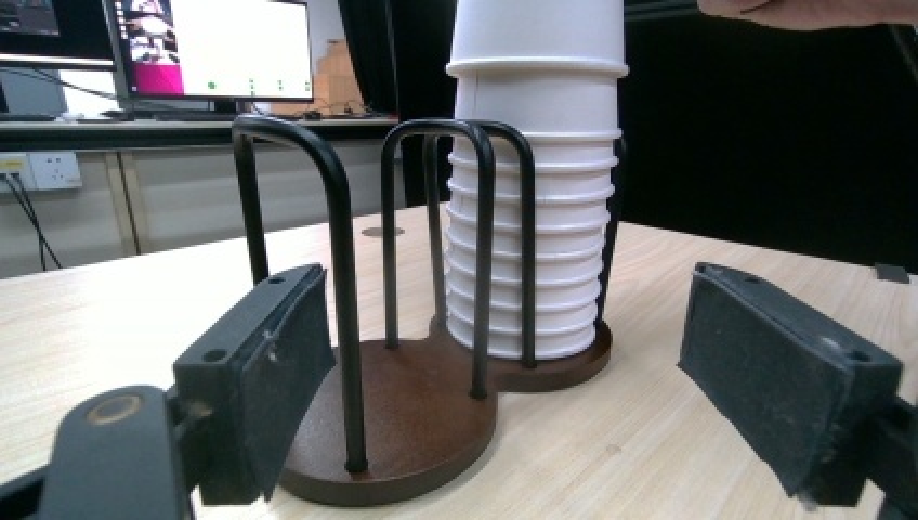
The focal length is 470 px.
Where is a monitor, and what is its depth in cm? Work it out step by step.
Position in the image: (221, 50)
Endpoints: (120, 54), (310, 54)
Size in the image = 310 - 120 = 190 px
Real size: about 62.4 cm
Depth = focal length * real size / size in the image = 470 * 62.4 / 190 = 154.4 cm
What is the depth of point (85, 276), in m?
0.391
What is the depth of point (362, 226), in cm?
56.1
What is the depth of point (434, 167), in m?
0.252
